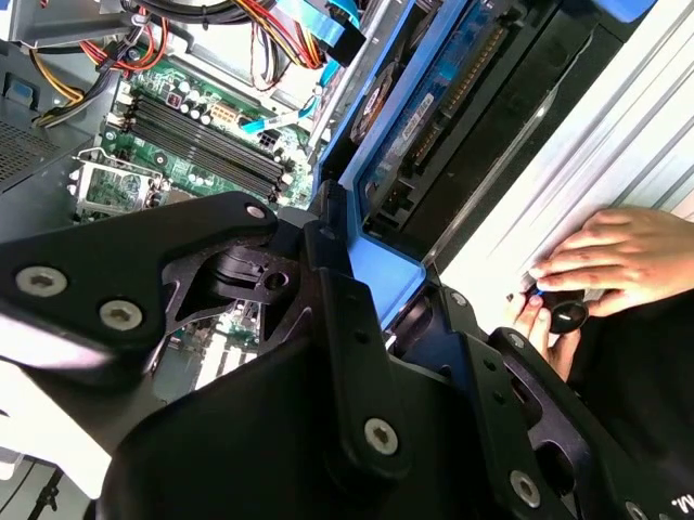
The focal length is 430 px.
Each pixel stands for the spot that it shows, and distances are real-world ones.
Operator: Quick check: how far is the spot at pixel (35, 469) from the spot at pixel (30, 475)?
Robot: Roughly 2.0cm
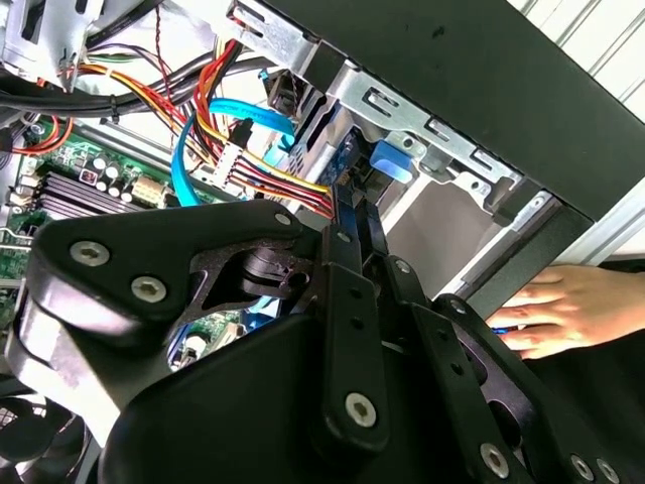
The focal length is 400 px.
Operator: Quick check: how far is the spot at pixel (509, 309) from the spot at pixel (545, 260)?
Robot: Roughly 26.4cm
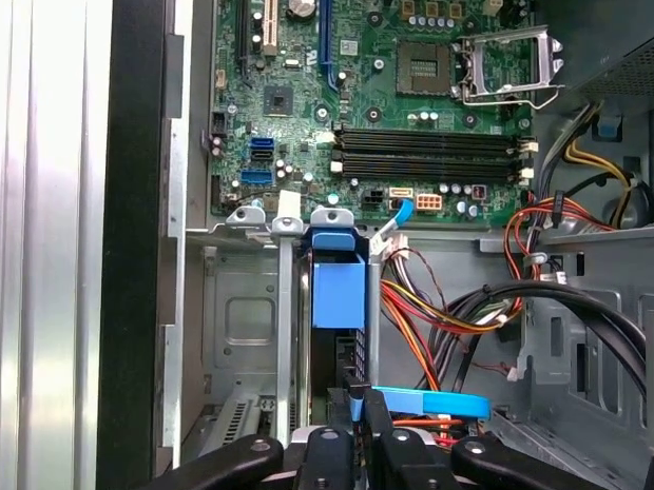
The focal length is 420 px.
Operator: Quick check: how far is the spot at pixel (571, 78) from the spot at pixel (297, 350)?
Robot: Roughly 27.5cm
